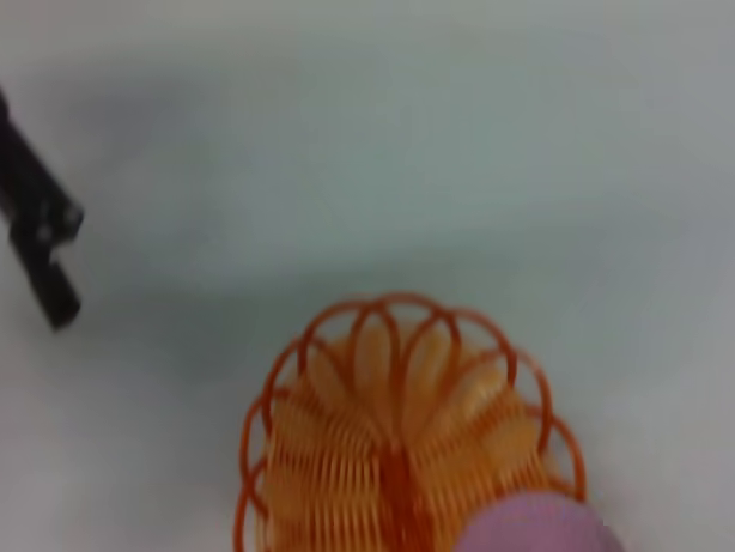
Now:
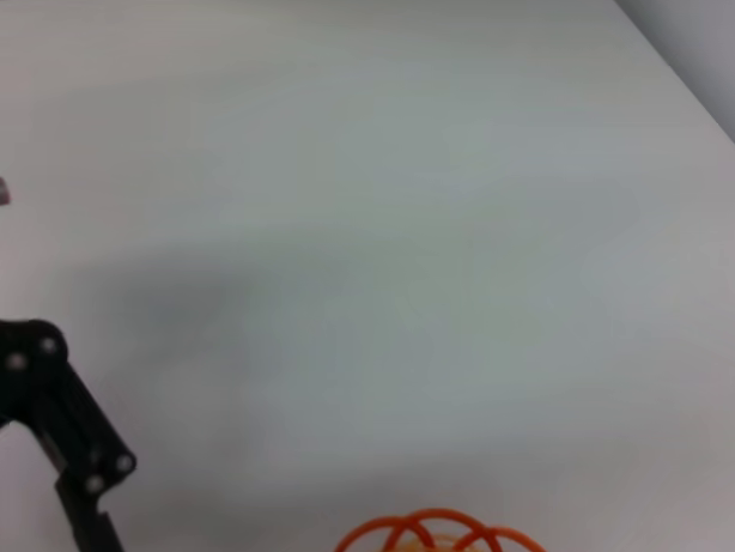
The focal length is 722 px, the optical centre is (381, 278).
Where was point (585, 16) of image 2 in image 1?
out of view
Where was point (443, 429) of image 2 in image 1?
[406, 236]
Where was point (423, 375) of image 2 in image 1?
[387, 188]
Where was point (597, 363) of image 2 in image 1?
[555, 172]
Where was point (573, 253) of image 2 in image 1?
[538, 68]
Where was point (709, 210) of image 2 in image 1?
[674, 22]
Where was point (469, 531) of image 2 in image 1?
[431, 313]
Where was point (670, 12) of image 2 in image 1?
out of view
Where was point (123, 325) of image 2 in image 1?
[93, 145]
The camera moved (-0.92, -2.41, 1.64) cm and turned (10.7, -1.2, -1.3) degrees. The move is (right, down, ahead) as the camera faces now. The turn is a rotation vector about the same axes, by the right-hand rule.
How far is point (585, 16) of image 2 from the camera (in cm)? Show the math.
Match in image 1: out of view, so can't triangulate
Estimated depth: about 56.5 cm
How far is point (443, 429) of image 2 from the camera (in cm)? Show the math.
Match in image 1: (406, 236)
Lens distortion: small
With the camera's turn undone = (406, 236) rotated by (-10.7, 1.2, 1.3) degrees = (421, 372)
Parallax in y = 372 - 429 = -57 px
Pixels from centre = 372 - 278 = 94 px
Depth = (focal length * move down - pixels from centre * move ahead) / parallax = (722 * (-2.41) - 94 * 1.64) / (-57) = (-1740.02 - 154.16) / (-57) = -1894.18 / (-57) = 33.2 cm
